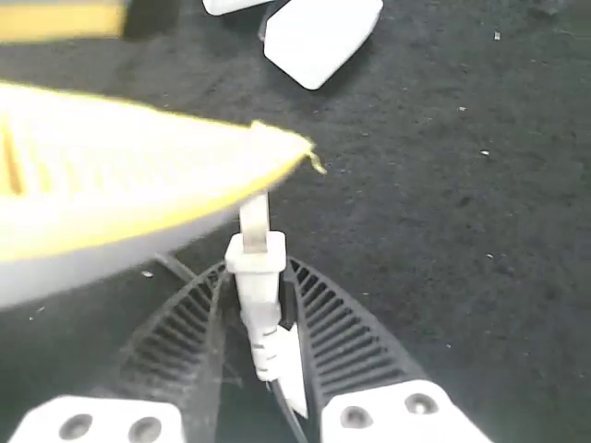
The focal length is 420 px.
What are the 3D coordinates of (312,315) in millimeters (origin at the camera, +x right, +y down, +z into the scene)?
(6, 26, 106)

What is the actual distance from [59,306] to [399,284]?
130 mm

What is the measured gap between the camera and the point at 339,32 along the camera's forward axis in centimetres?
17.0

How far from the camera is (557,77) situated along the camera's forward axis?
7.73 inches

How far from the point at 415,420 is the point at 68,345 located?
13.1 cm

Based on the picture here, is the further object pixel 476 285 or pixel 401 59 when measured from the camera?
pixel 401 59

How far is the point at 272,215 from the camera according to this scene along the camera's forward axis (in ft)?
0.561

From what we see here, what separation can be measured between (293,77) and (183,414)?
14.3 centimetres

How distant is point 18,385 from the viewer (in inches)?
5.90

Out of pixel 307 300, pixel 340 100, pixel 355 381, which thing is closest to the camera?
pixel 355 381

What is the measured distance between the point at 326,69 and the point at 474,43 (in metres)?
0.080

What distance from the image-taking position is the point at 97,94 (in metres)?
0.181

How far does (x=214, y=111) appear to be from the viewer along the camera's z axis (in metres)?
0.182

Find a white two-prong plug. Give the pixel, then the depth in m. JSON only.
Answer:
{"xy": [257, 295], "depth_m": 0.120}

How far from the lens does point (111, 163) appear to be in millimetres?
63

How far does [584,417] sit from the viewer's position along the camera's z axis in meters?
0.156

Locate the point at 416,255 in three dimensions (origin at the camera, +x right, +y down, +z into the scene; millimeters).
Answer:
(51, 16, 170)
